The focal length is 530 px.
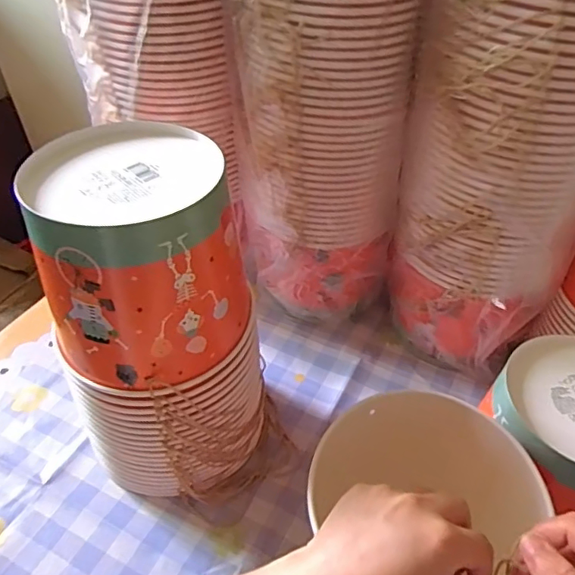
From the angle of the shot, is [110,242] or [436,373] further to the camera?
[436,373]

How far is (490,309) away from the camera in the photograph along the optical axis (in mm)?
487

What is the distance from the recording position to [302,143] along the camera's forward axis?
0.480m

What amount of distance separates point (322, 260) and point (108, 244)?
264mm

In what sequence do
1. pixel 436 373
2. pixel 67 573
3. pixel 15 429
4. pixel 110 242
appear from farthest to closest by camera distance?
pixel 436 373
pixel 15 429
pixel 67 573
pixel 110 242

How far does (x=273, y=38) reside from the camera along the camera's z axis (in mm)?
424

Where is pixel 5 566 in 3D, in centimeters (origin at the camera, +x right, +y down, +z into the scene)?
(-23.3, 23.1, 44.5)

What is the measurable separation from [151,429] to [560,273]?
0.374 m

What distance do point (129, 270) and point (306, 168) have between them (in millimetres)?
226

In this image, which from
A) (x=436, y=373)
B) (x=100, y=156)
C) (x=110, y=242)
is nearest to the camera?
(x=110, y=242)

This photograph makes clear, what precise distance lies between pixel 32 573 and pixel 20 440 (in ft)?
0.444

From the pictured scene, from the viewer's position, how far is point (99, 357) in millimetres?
372

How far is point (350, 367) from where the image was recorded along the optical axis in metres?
0.597

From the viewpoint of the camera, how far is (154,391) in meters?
0.385

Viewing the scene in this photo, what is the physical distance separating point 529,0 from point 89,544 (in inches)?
20.96

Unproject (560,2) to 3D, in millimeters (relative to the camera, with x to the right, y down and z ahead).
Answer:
(168, -176, 329)

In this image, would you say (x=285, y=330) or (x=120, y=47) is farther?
(x=285, y=330)

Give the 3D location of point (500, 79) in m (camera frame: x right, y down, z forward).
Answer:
(0.146, -0.143, 0.366)

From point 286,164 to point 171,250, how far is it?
0.196 m

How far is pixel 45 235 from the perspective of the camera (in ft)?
1.130

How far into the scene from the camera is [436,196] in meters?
0.457

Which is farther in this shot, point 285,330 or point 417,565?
point 285,330

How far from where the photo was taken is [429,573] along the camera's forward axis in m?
0.269
